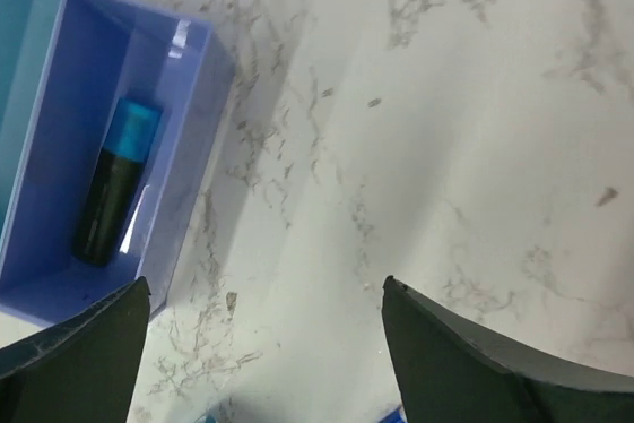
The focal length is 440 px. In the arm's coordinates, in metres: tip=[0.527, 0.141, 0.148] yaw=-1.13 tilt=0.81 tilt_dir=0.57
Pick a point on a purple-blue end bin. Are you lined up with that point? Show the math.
Purple-blue end bin: pixel (58, 94)
Spot straight below the gripper: (294, 249)
Gap right in the picture ≈ -0.116 m
Gap up in the picture ≈ 0.085 m
Picture right, in the arm's axes = (cos(yaw), sin(yaw)) = (cos(-1.13), sin(-1.13)) = (0.427, -0.904)
Picture up, in the arm's axes = (-sin(yaw), cos(yaw)) = (0.904, 0.427)
Move = gap right × picture right + gap up × picture up = -0.116 × (0.427, -0.904) + 0.085 × (0.904, 0.427) = (0.027, 0.141) m
New position = tip + move = (0.527, 0.141) + (0.027, 0.141) = (0.554, 0.282) m
Length of the move = √(0.027² + 0.141²) = 0.144 m
Lined up (within 0.02 m)? 0.144 ≥ 0.02, so no
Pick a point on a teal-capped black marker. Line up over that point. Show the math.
Teal-capped black marker: pixel (112, 190)
Spot straight below the gripper: (294, 249)
Gap right in the picture ≈ -0.111 m
Gap up in the picture ≈ 0.038 m
Picture right, in the arm's axes = (cos(yaw), sin(yaw)) = (cos(-1.13), sin(-1.13)) = (0.427, -0.904)
Picture up, in the arm's axes = (-sin(yaw), cos(yaw)) = (0.904, 0.427)
Move = gap right × picture right + gap up × picture up = -0.111 × (0.427, -0.904) + 0.038 × (0.904, 0.427) = (-0.013, 0.117) m
New position = tip + move = (0.527, 0.141) + (-0.013, 0.117) = (0.514, 0.258) m
Length of the move = √((-0.013)² + 0.117²) = 0.118 m
Already lined up (within 0.02 m)? 0.118 ≥ 0.02, so no
